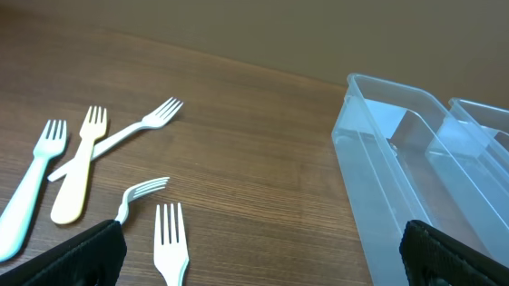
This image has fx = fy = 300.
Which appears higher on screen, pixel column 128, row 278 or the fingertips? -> the fingertips
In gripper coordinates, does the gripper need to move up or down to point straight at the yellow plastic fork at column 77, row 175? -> down
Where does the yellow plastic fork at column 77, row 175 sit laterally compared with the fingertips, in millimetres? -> 177 mm to the left
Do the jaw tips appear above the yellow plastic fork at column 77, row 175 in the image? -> no
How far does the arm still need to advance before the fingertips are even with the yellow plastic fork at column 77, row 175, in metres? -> 0.157 m
